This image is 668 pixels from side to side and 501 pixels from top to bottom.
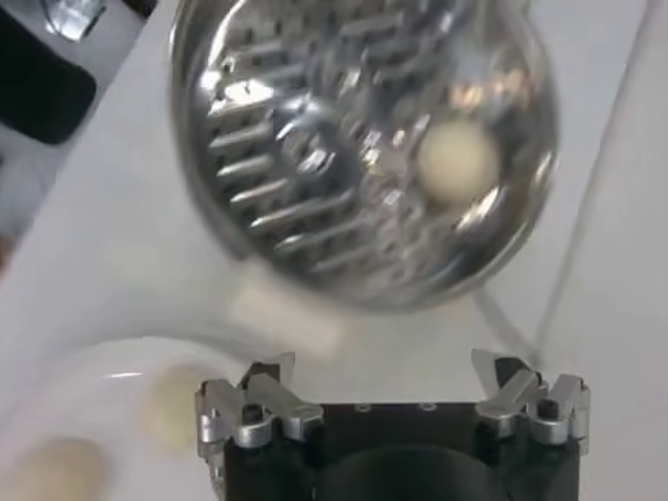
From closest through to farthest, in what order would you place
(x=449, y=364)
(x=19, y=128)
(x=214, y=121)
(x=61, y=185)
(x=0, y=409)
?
1. (x=214, y=121)
2. (x=0, y=409)
3. (x=61, y=185)
4. (x=449, y=364)
5. (x=19, y=128)

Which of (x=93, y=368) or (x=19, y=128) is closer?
(x=93, y=368)

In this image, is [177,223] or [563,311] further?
[563,311]

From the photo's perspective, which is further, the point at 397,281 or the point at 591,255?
the point at 591,255

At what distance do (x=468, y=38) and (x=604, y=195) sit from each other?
1.049 feet

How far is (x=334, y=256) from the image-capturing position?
0.376m

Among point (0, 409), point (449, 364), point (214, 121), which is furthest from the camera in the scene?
point (449, 364)

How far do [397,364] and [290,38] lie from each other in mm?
357

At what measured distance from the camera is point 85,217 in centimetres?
47.1

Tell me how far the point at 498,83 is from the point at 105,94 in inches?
15.52

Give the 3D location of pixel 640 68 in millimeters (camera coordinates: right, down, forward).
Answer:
(437, -259, 613)

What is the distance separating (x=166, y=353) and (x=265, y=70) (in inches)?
11.16

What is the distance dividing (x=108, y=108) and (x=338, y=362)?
14.30 inches

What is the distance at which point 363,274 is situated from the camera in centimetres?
38.1

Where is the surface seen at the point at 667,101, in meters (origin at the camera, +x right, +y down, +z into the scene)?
(0.467, -0.209, 0.598)

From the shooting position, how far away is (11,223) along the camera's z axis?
932mm

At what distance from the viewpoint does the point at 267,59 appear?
1.226ft

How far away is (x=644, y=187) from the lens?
0.582 meters

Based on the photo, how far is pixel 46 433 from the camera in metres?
0.441

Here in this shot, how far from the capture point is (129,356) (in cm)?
45.0

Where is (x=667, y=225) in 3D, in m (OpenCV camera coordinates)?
(0.455, -0.034, 0.581)

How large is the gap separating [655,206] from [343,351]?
1.528 feet

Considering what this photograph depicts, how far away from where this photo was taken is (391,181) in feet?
1.277
